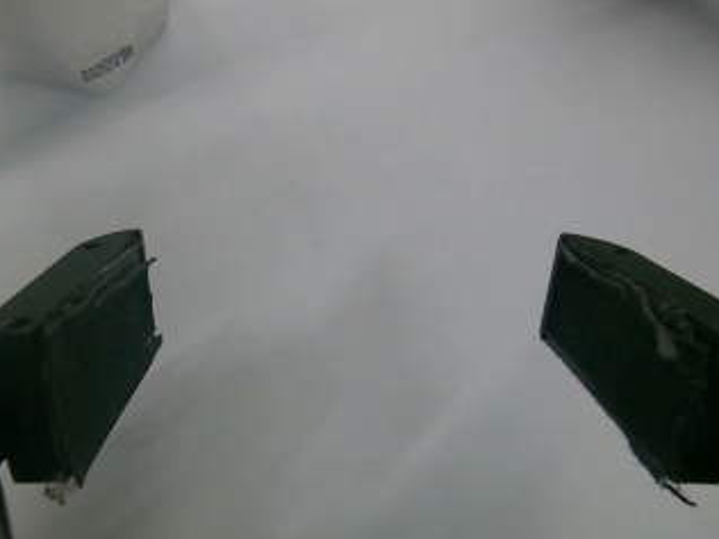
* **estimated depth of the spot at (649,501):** 14 cm
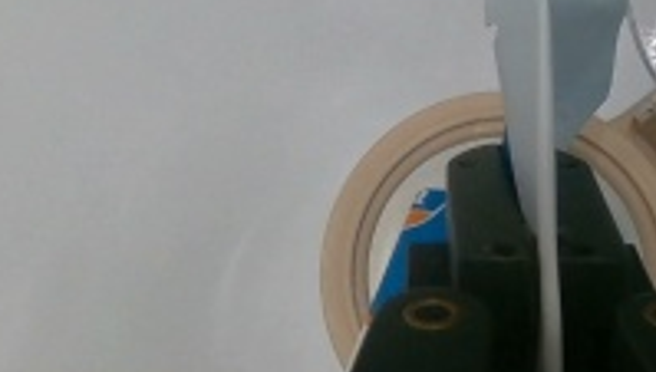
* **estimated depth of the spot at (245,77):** 26 cm
